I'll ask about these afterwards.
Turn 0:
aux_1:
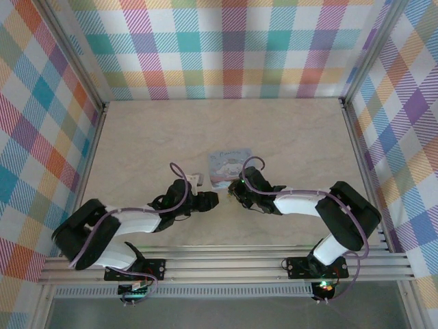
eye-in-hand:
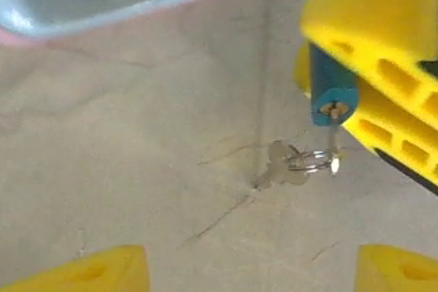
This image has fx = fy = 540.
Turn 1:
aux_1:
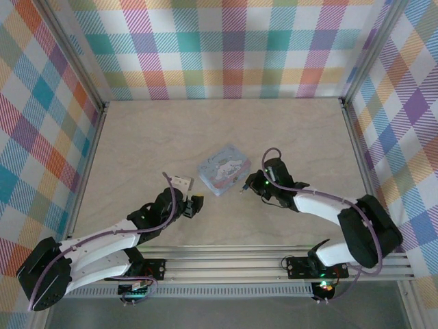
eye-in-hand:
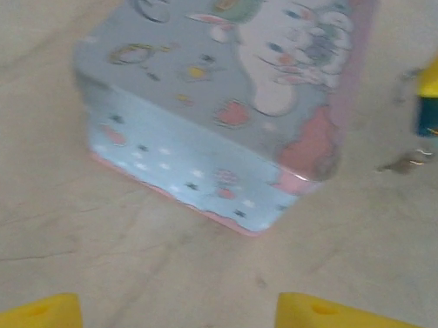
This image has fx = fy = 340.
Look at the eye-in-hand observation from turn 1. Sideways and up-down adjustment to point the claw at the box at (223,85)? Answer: 2 centimeters right, then 4 centimeters up
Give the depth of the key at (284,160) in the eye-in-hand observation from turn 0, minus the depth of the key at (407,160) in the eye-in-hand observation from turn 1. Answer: -8 centimeters
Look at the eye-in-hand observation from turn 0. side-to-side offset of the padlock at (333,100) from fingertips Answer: 2 centimeters right
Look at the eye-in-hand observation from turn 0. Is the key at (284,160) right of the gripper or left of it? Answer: Right
